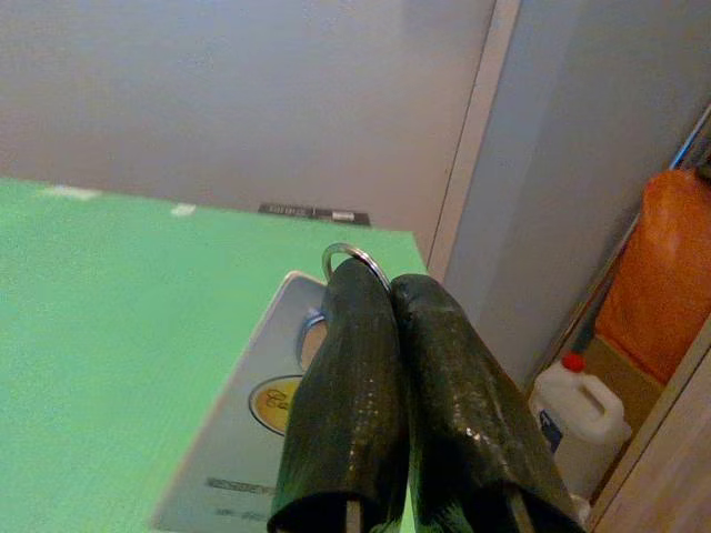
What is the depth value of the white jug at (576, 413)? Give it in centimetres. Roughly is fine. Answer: Approximately 73 centimetres.
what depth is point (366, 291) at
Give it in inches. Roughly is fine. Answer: Looks like 3 inches.
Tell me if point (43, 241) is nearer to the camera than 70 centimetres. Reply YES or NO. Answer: YES
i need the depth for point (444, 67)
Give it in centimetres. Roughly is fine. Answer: Its depth is about 66 centimetres.
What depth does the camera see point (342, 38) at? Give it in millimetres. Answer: 621 millimetres.
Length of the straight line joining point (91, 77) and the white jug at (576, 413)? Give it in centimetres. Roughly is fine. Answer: Roughly 87 centimetres.
